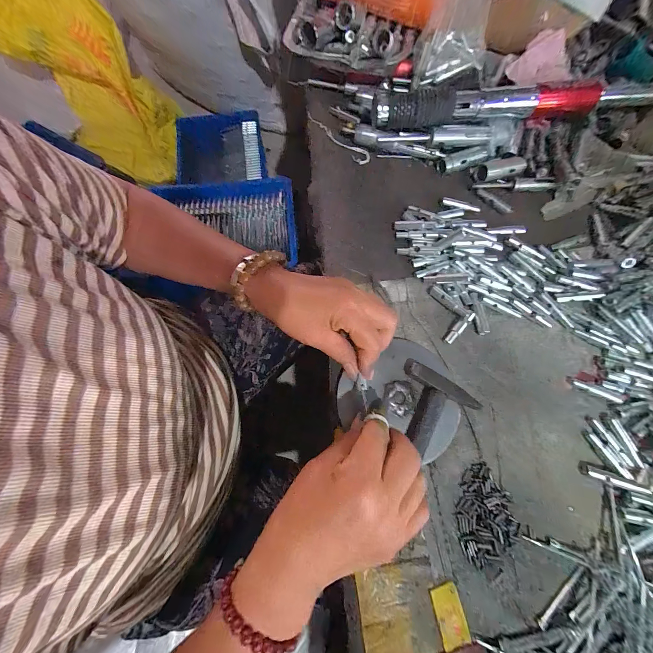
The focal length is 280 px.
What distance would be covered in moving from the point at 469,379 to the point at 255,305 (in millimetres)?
244

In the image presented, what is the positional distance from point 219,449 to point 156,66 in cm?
175.2

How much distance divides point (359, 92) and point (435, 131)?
138mm

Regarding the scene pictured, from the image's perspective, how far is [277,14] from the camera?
2.566 feet

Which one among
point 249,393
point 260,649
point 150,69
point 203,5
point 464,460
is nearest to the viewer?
point 260,649

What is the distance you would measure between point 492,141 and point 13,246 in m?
0.53

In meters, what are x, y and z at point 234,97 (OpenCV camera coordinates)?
(-0.354, -0.876, 1.086)

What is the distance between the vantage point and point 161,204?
320 millimetres

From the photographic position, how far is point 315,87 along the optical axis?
45.5 cm

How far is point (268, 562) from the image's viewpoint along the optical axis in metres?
0.19

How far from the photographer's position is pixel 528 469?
29.1 centimetres

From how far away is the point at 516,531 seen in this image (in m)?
0.27

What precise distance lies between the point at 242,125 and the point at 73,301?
115.1 centimetres

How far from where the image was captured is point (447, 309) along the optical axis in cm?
33.4

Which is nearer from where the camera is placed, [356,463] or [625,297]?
[356,463]

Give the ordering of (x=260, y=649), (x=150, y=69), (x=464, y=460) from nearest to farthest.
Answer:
1. (x=260, y=649)
2. (x=464, y=460)
3. (x=150, y=69)

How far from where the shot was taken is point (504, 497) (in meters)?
0.27

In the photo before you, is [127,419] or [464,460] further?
[464,460]

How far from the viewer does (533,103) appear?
1.246ft

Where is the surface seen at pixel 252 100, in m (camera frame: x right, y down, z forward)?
(-0.280, -0.860, 1.077)

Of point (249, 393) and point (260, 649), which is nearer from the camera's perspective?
point (260, 649)

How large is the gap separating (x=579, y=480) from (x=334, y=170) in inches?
18.69

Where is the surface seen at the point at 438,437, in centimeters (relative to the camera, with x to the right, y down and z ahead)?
(11.0, 11.0, 28.1)
